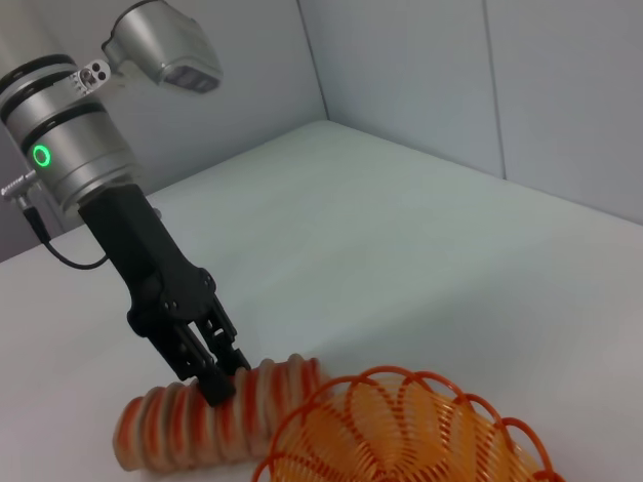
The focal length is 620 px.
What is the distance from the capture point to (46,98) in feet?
1.172

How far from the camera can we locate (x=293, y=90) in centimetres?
97.1

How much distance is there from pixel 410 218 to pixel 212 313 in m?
0.275

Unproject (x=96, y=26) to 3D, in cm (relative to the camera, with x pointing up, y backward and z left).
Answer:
(28.3, -83.2, 29.6)

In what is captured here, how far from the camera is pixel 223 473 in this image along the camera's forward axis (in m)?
0.412

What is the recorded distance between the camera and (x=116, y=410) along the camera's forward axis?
1.645 feet

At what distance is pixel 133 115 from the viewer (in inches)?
34.83

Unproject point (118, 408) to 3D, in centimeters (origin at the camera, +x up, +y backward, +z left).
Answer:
(-13.5, -50.4, 16.3)

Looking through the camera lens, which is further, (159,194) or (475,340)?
(159,194)

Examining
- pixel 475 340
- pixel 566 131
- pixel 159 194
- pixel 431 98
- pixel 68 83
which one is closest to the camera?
pixel 68 83

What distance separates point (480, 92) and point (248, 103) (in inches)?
16.95

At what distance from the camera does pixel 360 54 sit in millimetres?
804

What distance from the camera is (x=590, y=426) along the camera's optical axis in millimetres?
363

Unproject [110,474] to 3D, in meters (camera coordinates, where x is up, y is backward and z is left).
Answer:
(-0.164, -0.442, 0.149)

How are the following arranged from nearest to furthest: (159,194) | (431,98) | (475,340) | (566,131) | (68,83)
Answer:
(68,83)
(475,340)
(566,131)
(431,98)
(159,194)

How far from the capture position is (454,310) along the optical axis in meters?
0.489

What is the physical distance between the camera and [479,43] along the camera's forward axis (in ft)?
1.918

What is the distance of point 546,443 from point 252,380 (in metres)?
0.186

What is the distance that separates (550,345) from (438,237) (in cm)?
18.2

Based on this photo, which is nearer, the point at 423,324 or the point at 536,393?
the point at 536,393

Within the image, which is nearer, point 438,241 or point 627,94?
point 627,94

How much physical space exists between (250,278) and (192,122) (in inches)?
15.28

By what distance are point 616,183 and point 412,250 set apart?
0.180 metres
